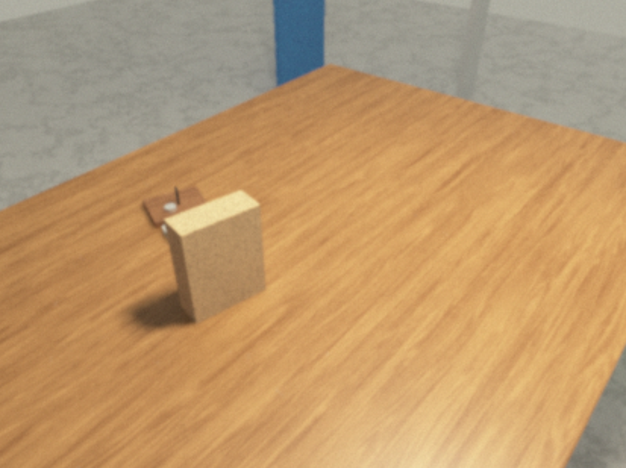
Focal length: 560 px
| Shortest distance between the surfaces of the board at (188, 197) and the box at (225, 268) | 0.17 m |
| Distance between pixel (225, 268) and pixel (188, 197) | 0.27 m |
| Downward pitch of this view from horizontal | 36° |
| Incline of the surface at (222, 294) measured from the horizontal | 90° |
